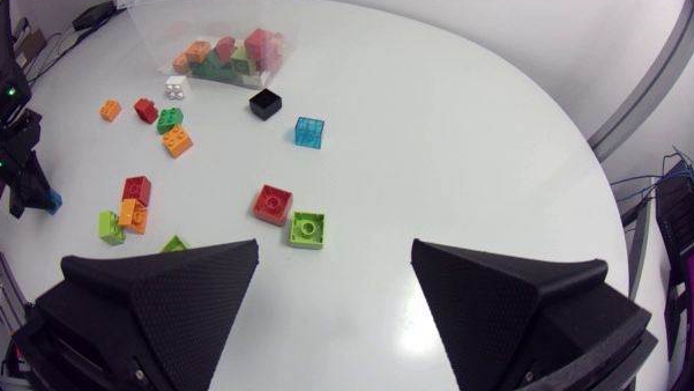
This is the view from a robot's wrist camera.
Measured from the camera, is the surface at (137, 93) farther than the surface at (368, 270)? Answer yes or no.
yes
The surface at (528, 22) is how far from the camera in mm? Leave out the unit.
435
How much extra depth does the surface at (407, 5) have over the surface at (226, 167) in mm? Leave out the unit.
226
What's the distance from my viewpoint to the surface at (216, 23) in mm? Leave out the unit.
243
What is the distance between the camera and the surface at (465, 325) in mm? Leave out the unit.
66
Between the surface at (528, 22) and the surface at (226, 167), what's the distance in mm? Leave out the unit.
738
